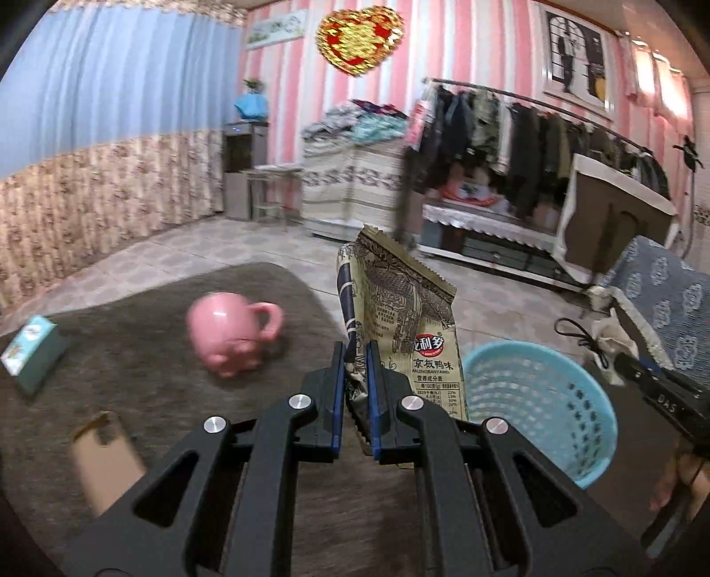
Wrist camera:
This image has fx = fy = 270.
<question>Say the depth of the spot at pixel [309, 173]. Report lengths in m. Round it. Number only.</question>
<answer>2.01</answer>
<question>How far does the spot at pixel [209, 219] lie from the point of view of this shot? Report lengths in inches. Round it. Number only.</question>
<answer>103</answer>
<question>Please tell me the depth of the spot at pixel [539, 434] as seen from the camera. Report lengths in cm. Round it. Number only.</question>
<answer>33</answer>
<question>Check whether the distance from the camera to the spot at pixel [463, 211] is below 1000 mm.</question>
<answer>no</answer>
